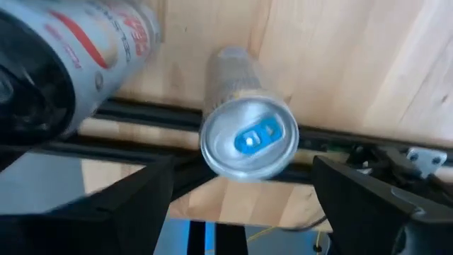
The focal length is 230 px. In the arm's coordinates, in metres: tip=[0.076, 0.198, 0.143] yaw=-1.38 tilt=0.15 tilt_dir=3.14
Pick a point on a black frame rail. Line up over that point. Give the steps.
Black frame rail: pixel (142, 114)
Where the gripper would land: (245, 141)
Error right in the picture ≈ -0.104 m
Error up in the picture ≈ -0.037 m (measured parallel to the ground, though from here the point appears above the landing spot)
Picture right, in the arm's axes = (cos(yaw), sin(yaw)) = (cos(-1.38), sin(-1.38)) = (0.190, -0.982)
Picture up, in the arm's axes = (-sin(yaw), cos(yaw)) = (0.982, 0.190)
Move = error right × picture right + error up × picture up = -0.104 × (0.190, -0.982) + (-0.037) × (0.982, 0.190) = (-0.056, 0.095) m
Goal = tip + move = (0.076, 0.198) + (-0.056, 0.095) = (0.020, 0.293) m
Distance to move = √((-0.056)² + 0.095²) = 0.110 m
Lined up to begin with (within 0.02 m)? 0.110 ≥ 0.02, so no
